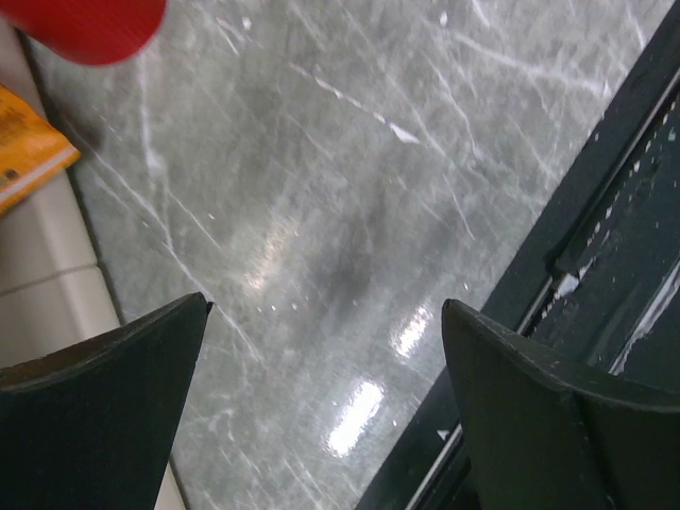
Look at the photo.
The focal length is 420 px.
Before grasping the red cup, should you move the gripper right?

No.

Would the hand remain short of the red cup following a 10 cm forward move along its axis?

Yes.

